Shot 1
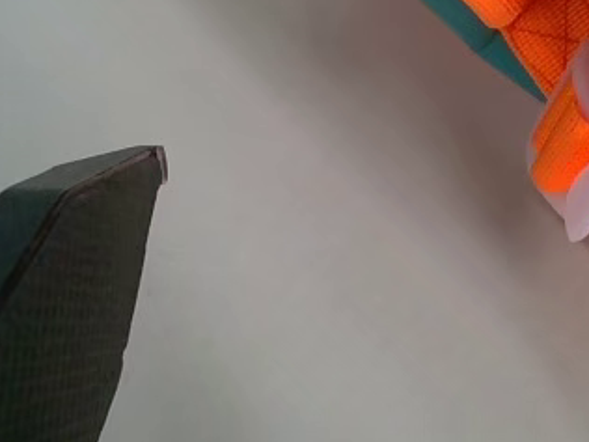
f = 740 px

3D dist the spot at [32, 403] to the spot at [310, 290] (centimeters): 12
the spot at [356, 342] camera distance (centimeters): 18
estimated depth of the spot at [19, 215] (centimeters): 7
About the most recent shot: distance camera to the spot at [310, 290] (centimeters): 19
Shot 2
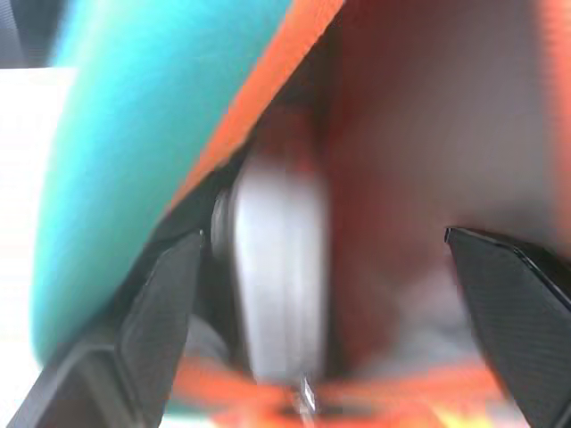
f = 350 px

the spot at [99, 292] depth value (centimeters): 6
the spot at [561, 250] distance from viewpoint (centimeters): 7
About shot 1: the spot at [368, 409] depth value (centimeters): 17
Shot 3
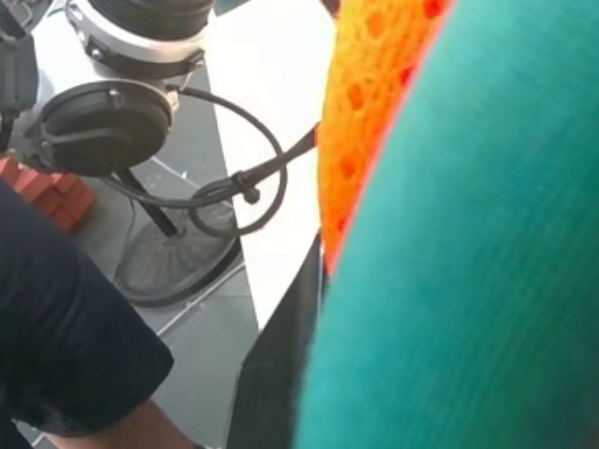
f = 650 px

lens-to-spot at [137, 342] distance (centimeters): 78
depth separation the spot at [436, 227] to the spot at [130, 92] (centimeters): 23
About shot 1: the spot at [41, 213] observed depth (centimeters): 7
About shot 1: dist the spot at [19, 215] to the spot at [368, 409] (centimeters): 11
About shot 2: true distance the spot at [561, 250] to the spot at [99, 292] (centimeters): 9
